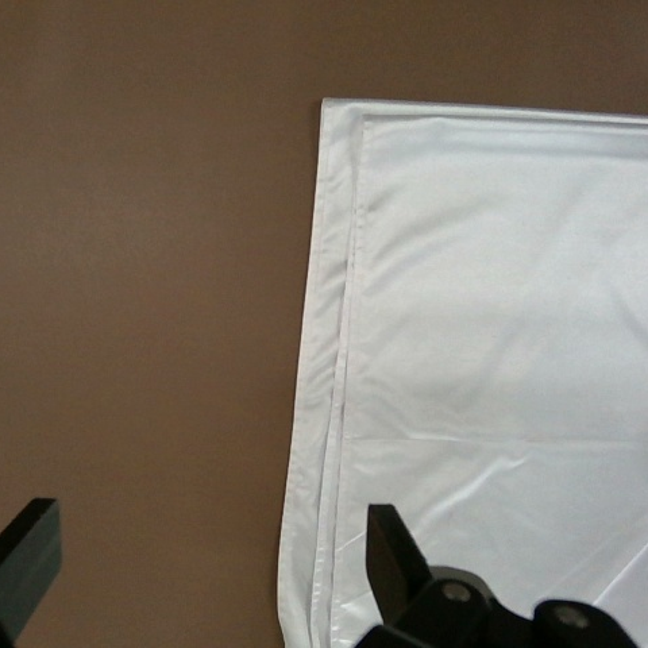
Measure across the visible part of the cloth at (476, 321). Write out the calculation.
Actual size ≈ 52.8 cm
Endpoints: (476, 107), (476, 571)
Apparent size = 571 − 107 = 464 px
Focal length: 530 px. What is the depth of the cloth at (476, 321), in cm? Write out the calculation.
Depth = focal length × actual size ÷ apparent size = 530 × 52.8 ÷ 464 = 60.3 cm
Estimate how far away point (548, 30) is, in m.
0.54
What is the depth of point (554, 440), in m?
0.59
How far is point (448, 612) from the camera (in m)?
0.10
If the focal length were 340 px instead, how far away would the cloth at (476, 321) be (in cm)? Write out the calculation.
Depth = focal length × actual size ÷ apparent size = 340 × 52.8 ÷ 464 = 38.7 cm
